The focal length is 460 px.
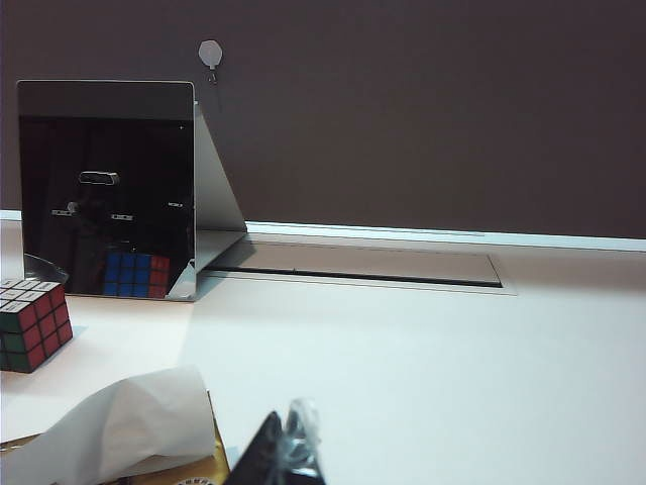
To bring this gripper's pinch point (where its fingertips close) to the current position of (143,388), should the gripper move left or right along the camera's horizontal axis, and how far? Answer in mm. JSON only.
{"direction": "left", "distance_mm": 80}

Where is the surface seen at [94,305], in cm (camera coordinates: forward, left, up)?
(49.6, 25.2, -6.9)

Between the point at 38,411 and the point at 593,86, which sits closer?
the point at 38,411

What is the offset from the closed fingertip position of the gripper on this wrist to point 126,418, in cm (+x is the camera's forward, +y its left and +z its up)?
(12.2, 8.6, -4.7)

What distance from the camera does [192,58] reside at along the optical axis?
60.4 cm

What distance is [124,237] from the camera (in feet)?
1.67

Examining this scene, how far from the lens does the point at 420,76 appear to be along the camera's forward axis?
583 millimetres

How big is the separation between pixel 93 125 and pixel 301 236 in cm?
30.8

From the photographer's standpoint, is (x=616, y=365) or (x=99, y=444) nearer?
(x=99, y=444)

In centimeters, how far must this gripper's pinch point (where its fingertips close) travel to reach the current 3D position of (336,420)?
26.3

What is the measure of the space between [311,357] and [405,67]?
38.1 centimetres

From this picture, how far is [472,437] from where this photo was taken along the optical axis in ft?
1.07

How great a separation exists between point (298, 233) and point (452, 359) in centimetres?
34.3

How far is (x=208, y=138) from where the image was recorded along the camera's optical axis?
1.714ft

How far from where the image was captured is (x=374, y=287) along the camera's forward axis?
53.8 centimetres

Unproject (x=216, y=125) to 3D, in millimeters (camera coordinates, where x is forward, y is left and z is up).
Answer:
(639, 156, 160)

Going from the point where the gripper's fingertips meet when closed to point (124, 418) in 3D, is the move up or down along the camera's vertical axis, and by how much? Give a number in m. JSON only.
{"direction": "down", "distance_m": 0.047}

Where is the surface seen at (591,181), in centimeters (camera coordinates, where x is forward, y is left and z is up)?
(61.5, -35.0, 7.9)

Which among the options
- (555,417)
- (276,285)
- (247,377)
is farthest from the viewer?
(276,285)

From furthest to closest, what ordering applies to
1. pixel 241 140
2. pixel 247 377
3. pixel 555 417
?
pixel 241 140 > pixel 247 377 > pixel 555 417

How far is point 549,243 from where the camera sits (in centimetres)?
65.8

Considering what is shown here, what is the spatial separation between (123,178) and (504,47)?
0.47 meters

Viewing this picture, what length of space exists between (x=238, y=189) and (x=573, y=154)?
1.509ft

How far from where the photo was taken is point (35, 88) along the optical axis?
19.14 inches

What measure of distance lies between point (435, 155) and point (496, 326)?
0.854 ft

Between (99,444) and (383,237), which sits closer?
(99,444)

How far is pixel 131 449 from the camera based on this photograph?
218mm
